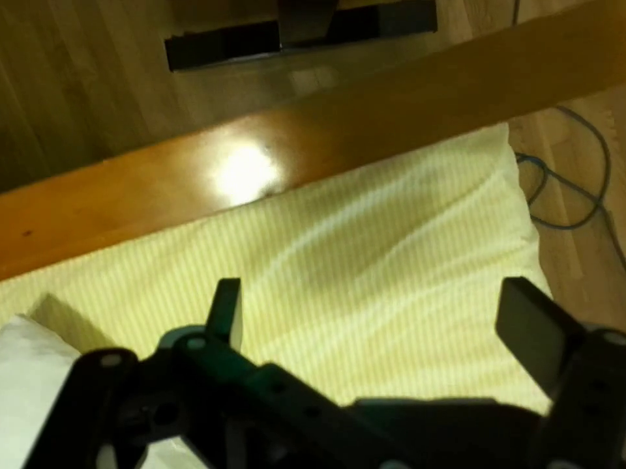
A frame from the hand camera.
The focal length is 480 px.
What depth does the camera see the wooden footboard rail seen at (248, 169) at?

roughly 14.4 inches

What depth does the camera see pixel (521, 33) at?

roughly 13.8 inches

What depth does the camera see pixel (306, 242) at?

roughly 17.7 inches

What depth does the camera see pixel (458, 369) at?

roughly 19.6 inches

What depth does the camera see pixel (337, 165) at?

roughly 14.4 inches

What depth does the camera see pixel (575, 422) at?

roughly 3.3 inches

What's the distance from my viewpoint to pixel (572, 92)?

roughly 14.1 inches

